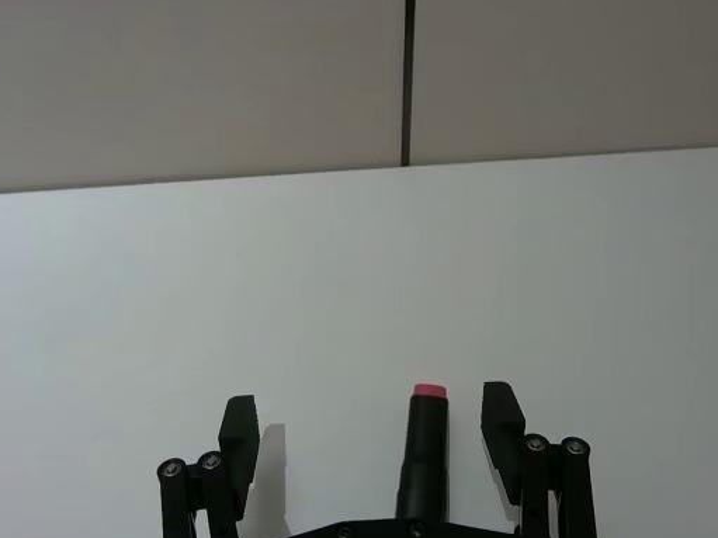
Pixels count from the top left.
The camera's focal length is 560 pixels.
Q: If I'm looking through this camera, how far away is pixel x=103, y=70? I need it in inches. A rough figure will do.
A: approx. 9 in
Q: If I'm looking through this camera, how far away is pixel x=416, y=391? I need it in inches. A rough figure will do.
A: approx. 8 in
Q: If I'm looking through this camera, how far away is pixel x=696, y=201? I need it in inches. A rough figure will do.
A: approx. 11 in
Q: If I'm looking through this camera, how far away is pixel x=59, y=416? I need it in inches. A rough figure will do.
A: approx. 9 in
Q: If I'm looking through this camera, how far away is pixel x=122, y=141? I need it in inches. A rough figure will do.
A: approx. 11 in
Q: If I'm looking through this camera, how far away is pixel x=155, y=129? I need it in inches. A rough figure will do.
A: approx. 10 in
